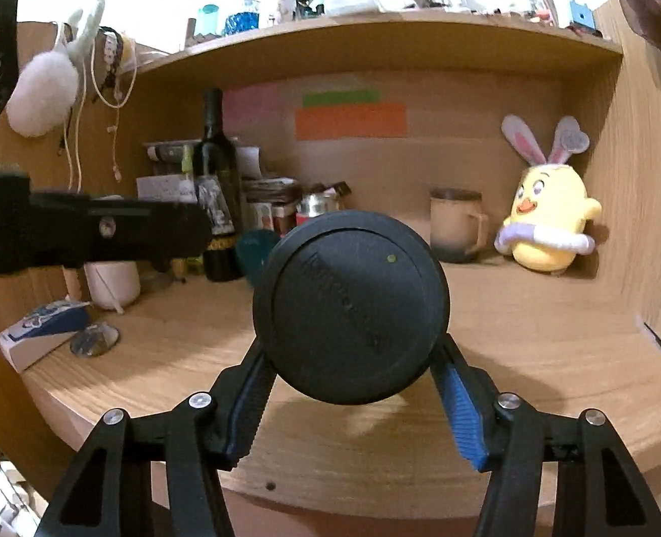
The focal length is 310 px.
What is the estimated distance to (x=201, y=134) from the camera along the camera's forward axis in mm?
584

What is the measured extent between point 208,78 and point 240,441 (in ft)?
1.906

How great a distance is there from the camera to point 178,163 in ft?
1.578

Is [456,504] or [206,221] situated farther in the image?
[456,504]

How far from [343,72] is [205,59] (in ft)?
0.848

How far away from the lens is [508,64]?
1.209 ft

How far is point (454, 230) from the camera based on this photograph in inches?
18.28

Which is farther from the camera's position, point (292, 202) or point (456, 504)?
point (292, 202)

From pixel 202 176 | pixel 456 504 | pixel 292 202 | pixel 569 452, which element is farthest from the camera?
pixel 292 202

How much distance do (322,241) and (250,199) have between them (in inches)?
16.60

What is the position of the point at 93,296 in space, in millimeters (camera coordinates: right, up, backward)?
(-340, -42, -348)

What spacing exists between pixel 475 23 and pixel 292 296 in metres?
0.380

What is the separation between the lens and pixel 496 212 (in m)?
0.523

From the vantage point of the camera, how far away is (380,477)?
14.8 centimetres

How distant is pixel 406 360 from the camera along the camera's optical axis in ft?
0.294

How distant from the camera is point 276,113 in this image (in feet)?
1.807

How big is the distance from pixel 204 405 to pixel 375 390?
50 millimetres

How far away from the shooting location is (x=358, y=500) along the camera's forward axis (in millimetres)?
133

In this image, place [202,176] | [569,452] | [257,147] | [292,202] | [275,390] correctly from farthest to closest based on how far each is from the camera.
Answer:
[292,202], [257,147], [202,176], [275,390], [569,452]

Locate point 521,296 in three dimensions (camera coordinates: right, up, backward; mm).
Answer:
(252, -38, -355)

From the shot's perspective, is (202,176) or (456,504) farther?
(202,176)

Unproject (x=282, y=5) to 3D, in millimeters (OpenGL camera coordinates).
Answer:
(-76, 366, -315)

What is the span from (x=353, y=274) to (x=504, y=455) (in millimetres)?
69
